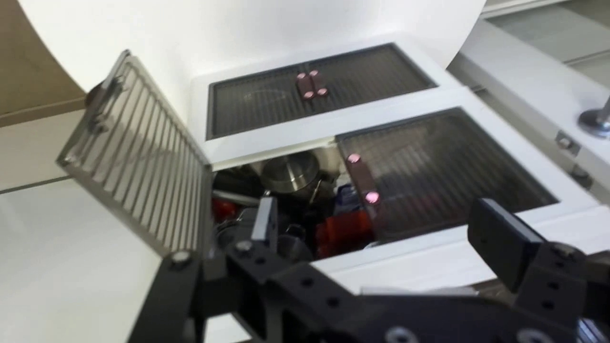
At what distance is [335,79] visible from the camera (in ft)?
2.187

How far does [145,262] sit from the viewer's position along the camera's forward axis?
2.719 feet

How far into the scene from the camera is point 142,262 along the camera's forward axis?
0.830 metres

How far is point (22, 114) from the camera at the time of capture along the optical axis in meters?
1.498

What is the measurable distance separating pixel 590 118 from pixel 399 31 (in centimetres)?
42.9

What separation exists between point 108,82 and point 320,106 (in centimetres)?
34.9

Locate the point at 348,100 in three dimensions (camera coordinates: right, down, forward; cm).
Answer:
(7.3, -12.6, 60.4)

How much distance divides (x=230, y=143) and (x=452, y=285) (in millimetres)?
374

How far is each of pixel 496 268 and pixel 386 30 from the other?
736 millimetres

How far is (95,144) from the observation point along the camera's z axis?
0.869 feet

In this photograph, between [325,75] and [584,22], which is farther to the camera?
[584,22]

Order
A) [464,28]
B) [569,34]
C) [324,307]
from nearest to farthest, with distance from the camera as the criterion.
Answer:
1. [324,307]
2. [464,28]
3. [569,34]

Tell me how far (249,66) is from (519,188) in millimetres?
573

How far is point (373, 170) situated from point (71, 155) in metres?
0.343

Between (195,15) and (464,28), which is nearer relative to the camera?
(195,15)

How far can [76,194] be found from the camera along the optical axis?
1.060 meters

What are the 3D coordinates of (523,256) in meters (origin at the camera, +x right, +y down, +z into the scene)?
(0.076, 0.029, 0.122)

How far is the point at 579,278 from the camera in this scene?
0.095 m

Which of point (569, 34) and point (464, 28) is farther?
point (569, 34)

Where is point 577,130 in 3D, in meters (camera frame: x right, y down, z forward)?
(0.537, -0.084, 0.693)

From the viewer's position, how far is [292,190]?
563 millimetres

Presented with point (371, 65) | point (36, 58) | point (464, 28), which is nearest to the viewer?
point (371, 65)

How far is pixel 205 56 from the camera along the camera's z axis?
74.1 cm
